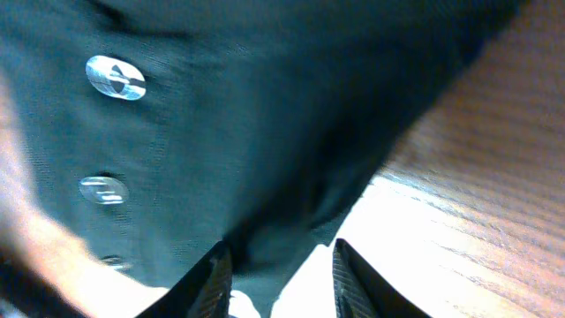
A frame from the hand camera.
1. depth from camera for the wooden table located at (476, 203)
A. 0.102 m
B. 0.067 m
A. 0.102 m
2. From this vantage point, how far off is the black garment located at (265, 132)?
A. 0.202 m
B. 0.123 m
B. 0.123 m
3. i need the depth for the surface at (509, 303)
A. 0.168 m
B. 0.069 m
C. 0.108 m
C. 0.108 m
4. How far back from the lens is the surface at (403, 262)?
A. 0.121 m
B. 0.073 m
A. 0.121 m
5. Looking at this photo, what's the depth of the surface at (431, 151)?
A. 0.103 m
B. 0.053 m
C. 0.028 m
A. 0.103 m
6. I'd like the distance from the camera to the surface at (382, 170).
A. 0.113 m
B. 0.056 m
A. 0.113 m
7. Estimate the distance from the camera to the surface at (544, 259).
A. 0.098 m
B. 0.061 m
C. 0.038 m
A. 0.098 m
